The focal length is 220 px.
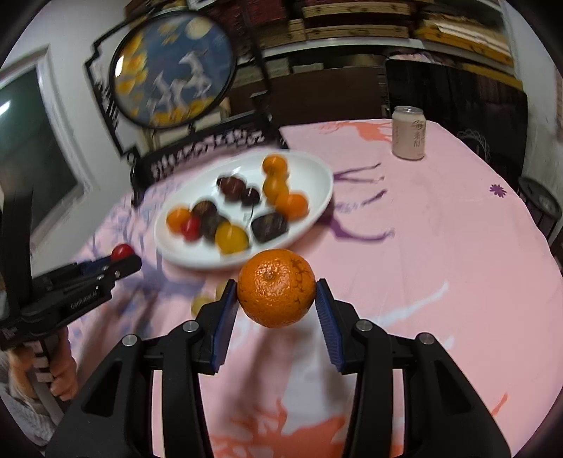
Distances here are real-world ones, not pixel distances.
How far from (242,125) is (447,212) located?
1.448ft

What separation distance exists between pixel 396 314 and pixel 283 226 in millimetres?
139

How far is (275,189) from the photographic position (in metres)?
0.270

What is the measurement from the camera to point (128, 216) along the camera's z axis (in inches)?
16.48

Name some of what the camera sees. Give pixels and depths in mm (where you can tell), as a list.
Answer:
- pale drink can (409, 132): 289 mm
- plate (322, 190)

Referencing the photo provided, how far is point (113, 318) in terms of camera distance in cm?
20.5

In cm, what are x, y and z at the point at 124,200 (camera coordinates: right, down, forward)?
(-42.6, -8.2, 48.3)

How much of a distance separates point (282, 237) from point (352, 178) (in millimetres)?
175

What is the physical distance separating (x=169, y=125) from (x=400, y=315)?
1.749 ft

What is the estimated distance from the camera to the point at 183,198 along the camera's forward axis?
33.8 centimetres

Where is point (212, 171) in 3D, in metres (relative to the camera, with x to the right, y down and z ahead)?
(-0.123, -0.108, 0.376)

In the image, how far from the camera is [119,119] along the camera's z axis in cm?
36.3

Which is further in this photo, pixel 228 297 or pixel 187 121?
pixel 187 121

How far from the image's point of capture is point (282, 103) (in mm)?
1024

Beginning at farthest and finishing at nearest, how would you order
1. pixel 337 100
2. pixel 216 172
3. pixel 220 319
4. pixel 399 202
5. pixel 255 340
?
1. pixel 337 100
2. pixel 216 172
3. pixel 399 202
4. pixel 255 340
5. pixel 220 319

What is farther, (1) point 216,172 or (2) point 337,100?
(2) point 337,100

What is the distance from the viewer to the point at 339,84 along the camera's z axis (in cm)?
87.6

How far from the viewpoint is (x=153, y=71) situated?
0.319 metres
